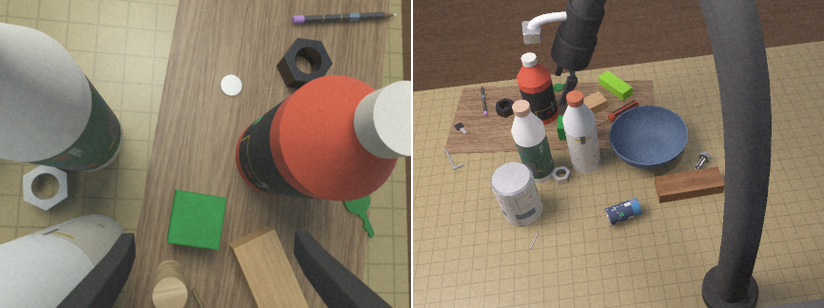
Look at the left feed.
The Euclidean distance from the gripper fingertips to the cylinder is 9.2 cm.
To aim the arm at the coin, jog it 2.2 cm to the right and 6.0 cm up.
Along the tool axis, the nut at (34, 189) sits beyond the tool tip by 11.0 cm.
Along the gripper's pointing direction, the coin lies ahead of the fingertips by 16.5 cm.
With respect to the gripper tips, the lateral displacement of the nut at (34, 189) is 13.7 cm to the left.
From the lens, the block at (197, 220) is about 23.1 cm away.
